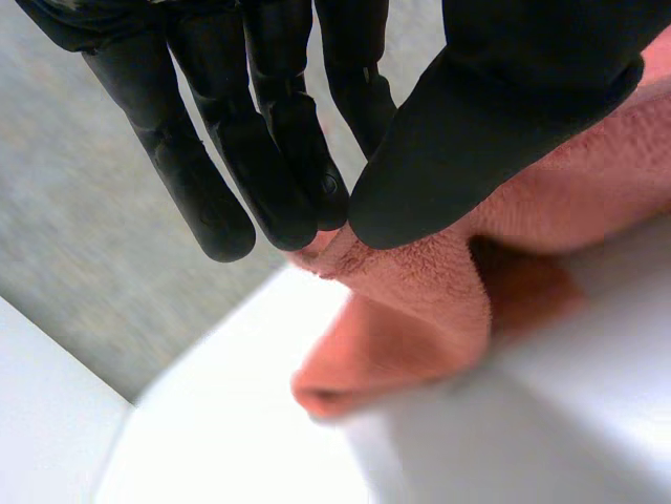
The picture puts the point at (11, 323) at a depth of 56.8 centimeters.
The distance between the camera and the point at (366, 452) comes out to 22.7 centimeters.
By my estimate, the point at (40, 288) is 61.8 centimeters from the camera.
